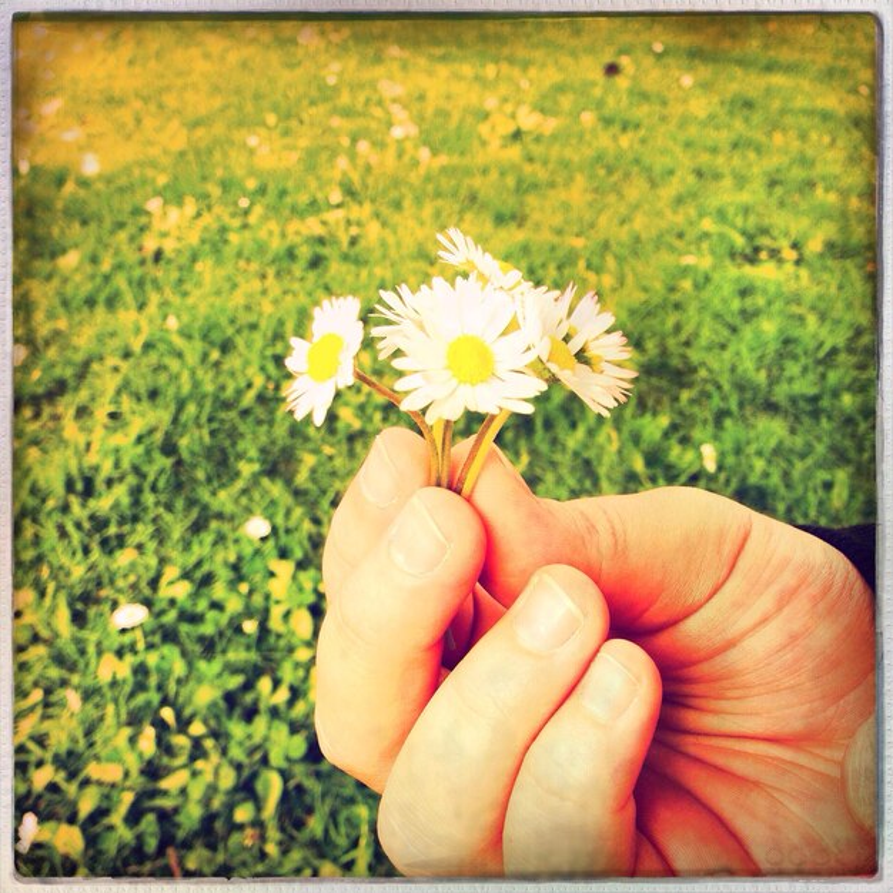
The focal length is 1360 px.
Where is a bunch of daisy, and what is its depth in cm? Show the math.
Position in the image: (465, 351)
Endpoints: (286, 363), (628, 345)
Span in the image = √((628 - 286)² + (363 - 345)²) = 342 px
Actual span ≈ 4.5 cm
Depth = focal length × actual span / span in the image = 1360 × 4.5 / 342 = 17.9 cm
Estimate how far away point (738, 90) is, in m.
0.188
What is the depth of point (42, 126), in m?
0.188
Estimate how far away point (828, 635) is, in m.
0.186
